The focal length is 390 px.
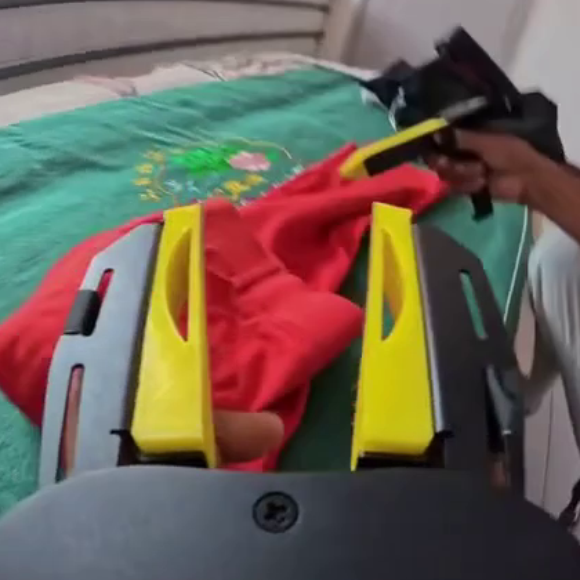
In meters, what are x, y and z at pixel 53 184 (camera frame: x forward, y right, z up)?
(0.574, -0.403, 0.164)

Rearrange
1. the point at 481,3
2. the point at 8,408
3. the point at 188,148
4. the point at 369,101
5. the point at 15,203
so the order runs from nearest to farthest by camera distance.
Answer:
the point at 8,408
the point at 15,203
the point at 188,148
the point at 369,101
the point at 481,3

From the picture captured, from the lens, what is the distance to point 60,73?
4.701 ft

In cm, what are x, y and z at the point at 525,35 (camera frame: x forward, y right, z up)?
(233.0, 191.4, 194.0)

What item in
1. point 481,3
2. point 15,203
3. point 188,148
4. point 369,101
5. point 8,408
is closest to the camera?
point 8,408

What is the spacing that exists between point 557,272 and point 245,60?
1.320 meters

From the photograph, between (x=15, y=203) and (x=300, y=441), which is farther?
(x=15, y=203)

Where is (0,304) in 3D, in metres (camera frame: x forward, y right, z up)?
(0.388, -0.337, -0.031)

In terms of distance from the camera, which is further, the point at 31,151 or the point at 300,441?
the point at 31,151

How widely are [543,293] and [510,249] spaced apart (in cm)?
12.3

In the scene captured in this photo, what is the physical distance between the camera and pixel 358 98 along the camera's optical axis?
4.053 ft

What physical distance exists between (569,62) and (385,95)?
2501 millimetres

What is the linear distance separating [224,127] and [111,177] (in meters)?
0.338

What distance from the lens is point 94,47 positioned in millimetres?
1498

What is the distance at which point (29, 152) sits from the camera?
0.598 meters

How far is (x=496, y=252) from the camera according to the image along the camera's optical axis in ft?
2.188

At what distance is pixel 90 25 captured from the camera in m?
1.399

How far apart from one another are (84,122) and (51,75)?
111.9 centimetres

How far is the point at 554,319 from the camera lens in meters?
0.564

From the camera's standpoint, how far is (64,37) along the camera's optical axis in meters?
1.335

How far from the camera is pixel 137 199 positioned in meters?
0.590

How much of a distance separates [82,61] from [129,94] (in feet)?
3.141

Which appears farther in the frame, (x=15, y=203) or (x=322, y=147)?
(x=322, y=147)
